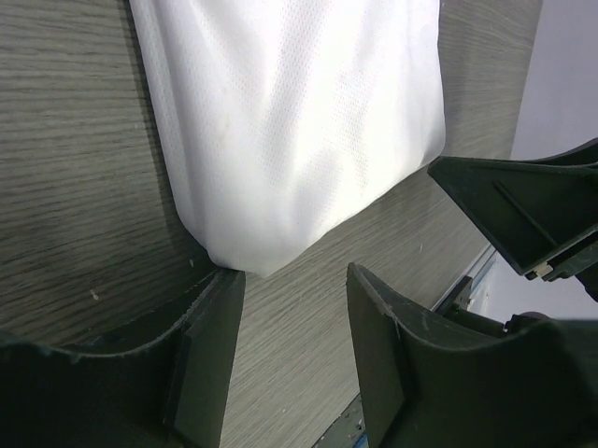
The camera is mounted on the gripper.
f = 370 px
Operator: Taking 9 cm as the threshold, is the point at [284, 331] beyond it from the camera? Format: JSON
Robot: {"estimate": true}
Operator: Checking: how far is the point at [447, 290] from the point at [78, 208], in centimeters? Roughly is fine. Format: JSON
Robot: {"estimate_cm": 44}
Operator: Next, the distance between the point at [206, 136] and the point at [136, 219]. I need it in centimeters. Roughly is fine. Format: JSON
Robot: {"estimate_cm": 3}
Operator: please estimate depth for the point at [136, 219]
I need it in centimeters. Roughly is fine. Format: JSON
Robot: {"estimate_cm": 11}
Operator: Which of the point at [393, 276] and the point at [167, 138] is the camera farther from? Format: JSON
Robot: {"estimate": "point at [393, 276]"}
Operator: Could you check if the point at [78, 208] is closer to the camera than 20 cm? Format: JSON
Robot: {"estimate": true}
